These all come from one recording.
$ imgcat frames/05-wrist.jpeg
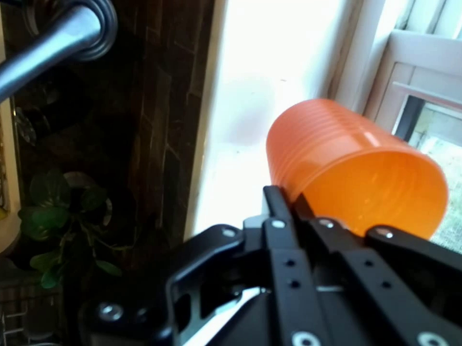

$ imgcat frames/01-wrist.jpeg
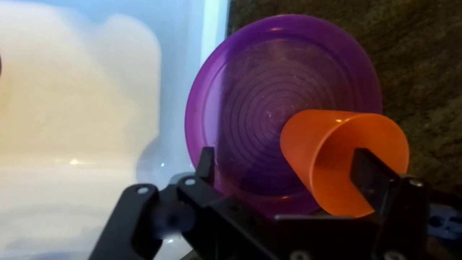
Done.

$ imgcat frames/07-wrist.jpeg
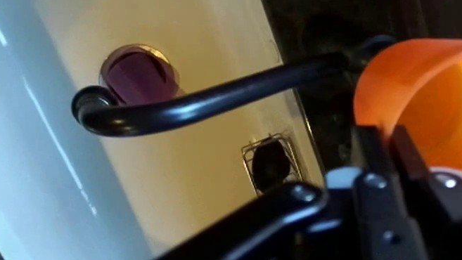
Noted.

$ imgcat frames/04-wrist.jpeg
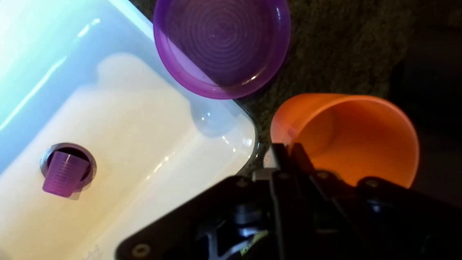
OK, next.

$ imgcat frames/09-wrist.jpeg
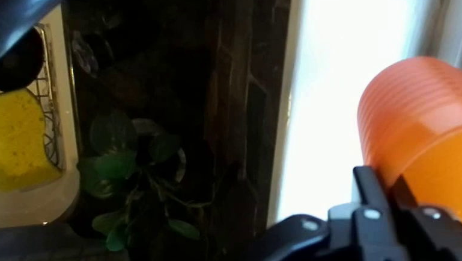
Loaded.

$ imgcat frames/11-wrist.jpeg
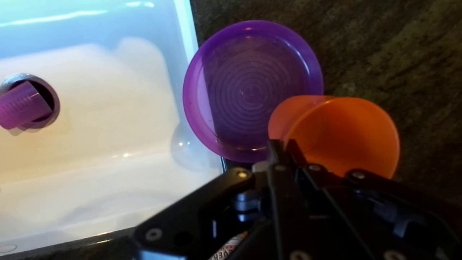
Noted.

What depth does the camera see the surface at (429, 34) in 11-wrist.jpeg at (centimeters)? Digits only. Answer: 37.4
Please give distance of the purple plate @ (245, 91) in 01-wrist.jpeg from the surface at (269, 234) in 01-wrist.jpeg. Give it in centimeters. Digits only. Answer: 18.4
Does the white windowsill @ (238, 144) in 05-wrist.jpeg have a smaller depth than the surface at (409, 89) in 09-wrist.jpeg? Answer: No
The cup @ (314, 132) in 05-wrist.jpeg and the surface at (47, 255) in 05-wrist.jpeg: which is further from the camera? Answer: surface at (47, 255) in 05-wrist.jpeg
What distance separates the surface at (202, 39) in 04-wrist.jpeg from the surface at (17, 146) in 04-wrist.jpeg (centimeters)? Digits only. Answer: 48.4
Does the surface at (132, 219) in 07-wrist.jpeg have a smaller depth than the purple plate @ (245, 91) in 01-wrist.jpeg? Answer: No
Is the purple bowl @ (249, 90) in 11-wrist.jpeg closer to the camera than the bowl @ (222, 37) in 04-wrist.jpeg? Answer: Yes
